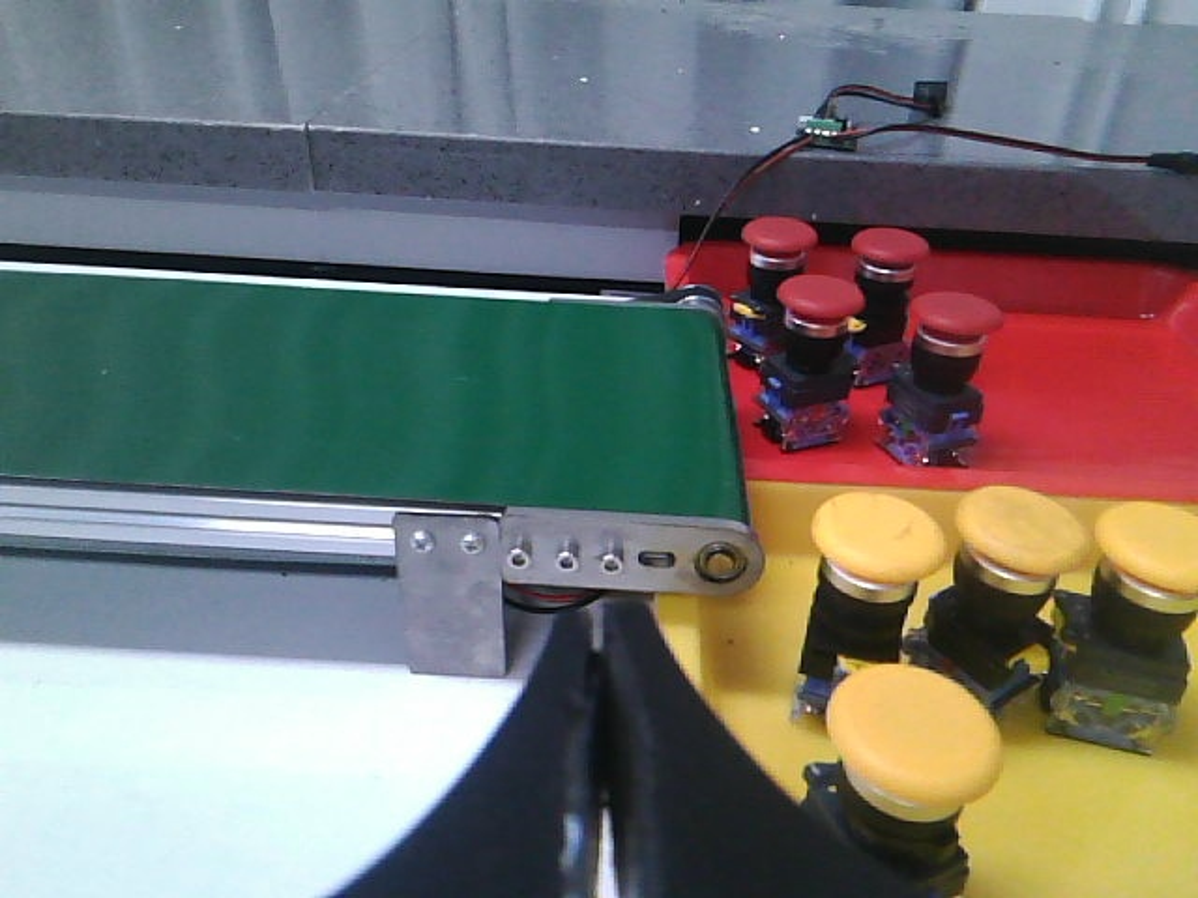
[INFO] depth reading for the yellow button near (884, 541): 26.5 cm
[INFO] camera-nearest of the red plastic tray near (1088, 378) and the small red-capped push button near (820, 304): the small red-capped push button
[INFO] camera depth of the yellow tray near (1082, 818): 27.8 cm
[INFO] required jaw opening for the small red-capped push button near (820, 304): 3.4 cm
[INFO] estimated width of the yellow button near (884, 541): 3.7 cm
